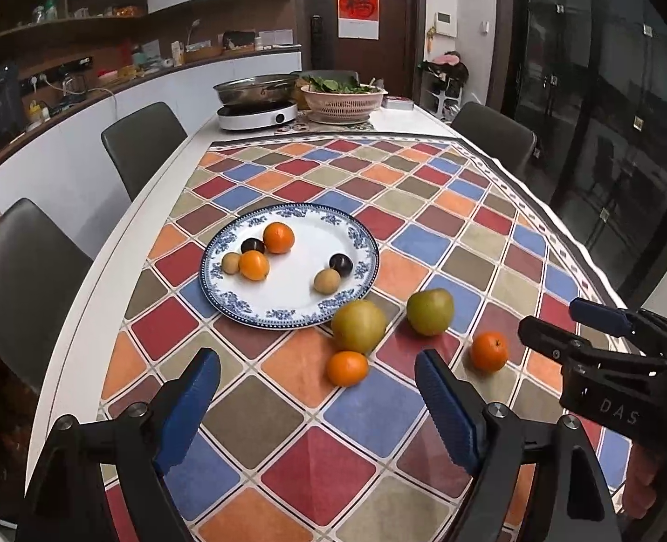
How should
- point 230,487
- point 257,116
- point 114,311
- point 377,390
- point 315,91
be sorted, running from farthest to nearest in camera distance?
point 315,91 → point 257,116 → point 114,311 → point 377,390 → point 230,487

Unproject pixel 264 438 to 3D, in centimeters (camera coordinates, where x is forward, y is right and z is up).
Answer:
(20.3, -5.5, -13.9)

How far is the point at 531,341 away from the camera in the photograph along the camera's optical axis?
132 mm

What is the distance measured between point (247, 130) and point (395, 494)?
89.0 centimetres

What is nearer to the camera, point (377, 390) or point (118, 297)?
point (377, 390)

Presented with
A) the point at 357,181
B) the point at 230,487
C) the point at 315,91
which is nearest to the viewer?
the point at 230,487

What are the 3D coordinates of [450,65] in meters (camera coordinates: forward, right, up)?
(1.594, 0.890, 1.516)

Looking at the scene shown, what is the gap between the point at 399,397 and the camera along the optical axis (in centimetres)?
23.3

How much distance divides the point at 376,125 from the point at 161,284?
740 millimetres

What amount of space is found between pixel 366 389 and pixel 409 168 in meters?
0.47

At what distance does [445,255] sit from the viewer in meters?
0.37

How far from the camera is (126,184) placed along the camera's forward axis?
0.64 metres

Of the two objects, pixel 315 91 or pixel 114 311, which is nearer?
pixel 114 311

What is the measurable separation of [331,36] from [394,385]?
246.8 centimetres

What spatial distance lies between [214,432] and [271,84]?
2.522 ft

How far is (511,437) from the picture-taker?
59mm

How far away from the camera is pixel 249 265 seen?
0.31m

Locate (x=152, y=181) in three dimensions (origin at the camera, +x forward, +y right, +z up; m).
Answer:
(0.541, -0.412, 0.208)

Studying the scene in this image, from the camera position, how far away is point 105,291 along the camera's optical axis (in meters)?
0.31

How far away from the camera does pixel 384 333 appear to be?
25.5 cm

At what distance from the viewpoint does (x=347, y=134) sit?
708mm

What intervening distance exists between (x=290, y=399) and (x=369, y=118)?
88.7cm

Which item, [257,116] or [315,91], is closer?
[257,116]
